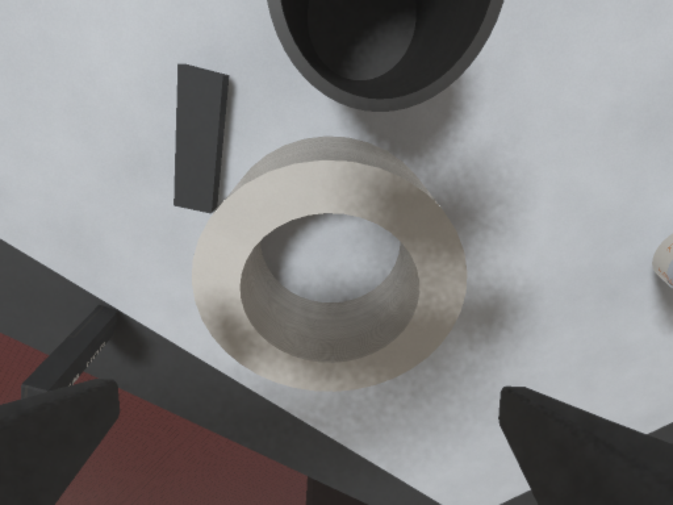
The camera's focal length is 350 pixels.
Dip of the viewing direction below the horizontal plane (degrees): 62
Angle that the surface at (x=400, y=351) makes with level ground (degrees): 0
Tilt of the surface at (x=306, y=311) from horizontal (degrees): 90
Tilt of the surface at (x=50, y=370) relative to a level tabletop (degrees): 90
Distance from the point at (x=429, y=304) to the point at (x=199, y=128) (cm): 12.6
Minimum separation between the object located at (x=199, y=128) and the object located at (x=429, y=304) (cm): 0.5
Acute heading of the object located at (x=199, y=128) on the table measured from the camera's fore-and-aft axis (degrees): 15
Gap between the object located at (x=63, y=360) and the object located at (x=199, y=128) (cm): 8.8
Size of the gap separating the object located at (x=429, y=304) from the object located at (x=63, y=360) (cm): 7.8
